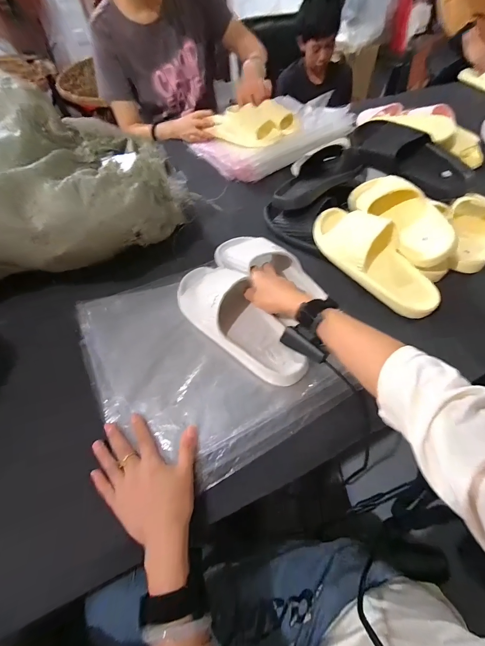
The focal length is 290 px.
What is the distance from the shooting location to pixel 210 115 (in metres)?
0.823

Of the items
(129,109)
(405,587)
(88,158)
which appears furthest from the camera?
(129,109)

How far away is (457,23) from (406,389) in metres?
1.619

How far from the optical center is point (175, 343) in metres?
0.466

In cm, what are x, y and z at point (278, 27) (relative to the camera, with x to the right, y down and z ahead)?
(15.5, -127.7, 124.8)

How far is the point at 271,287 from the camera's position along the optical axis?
0.442 meters

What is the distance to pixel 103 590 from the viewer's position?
35.5 cm

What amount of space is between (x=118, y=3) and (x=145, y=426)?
1.170m

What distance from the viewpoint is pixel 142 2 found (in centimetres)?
80.9

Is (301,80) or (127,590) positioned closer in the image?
(127,590)

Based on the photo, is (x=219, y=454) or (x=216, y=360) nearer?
(x=219, y=454)

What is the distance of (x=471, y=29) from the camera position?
1.107 metres

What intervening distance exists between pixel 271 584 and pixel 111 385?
0.344 meters

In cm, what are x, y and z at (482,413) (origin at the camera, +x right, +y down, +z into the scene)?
(20.8, 7.9, 25.1)

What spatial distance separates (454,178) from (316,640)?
32.93 inches

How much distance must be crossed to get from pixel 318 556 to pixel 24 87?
90.0 cm

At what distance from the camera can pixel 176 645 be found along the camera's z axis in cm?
27.1

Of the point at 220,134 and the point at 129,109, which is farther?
the point at 129,109

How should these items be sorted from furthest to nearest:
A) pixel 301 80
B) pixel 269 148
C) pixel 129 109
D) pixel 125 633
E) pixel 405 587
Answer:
1. pixel 301 80
2. pixel 129 109
3. pixel 269 148
4. pixel 405 587
5. pixel 125 633

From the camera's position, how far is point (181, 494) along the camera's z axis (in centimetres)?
32.9

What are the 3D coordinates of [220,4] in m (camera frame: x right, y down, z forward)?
(-0.072, -1.056, 0.958)

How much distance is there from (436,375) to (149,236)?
0.487 m

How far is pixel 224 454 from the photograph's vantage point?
0.375 m
